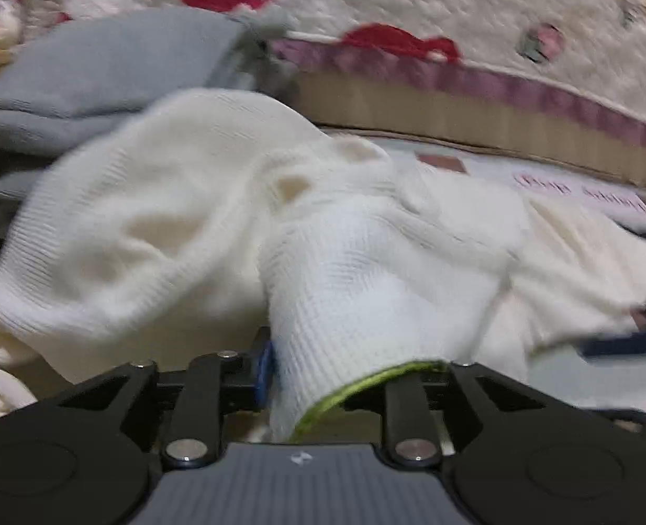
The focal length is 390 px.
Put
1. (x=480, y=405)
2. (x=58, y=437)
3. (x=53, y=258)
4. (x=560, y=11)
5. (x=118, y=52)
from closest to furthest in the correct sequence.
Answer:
(x=58, y=437) < (x=480, y=405) < (x=53, y=258) < (x=118, y=52) < (x=560, y=11)

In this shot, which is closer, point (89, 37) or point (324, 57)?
point (89, 37)

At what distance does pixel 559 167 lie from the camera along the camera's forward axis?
1.910ft

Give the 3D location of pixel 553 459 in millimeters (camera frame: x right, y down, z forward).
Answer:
(42, 35, 55)

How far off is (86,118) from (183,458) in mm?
204

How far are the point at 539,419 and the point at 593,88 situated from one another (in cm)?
65.3

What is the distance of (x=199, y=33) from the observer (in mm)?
237

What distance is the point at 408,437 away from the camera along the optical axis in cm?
6.7

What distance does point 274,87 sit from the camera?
1.049 feet

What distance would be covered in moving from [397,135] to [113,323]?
562 mm

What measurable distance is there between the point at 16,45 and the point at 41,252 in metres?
0.52

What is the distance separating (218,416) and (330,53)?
0.56 metres

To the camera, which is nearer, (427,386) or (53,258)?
(427,386)

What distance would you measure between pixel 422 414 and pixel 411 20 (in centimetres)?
57.7

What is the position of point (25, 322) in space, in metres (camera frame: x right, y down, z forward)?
(-0.125, 0.026, 0.131)

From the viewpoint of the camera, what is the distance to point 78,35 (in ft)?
0.70

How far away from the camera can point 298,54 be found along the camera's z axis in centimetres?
52.7

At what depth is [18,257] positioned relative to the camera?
0.14 meters

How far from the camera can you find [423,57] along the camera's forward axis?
1.703 feet

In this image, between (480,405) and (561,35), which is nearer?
(480,405)

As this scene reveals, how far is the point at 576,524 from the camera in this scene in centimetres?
3.9

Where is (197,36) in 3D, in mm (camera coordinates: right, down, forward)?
(-87, -160, 235)

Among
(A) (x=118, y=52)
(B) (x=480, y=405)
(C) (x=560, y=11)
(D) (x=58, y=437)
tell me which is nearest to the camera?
(D) (x=58, y=437)
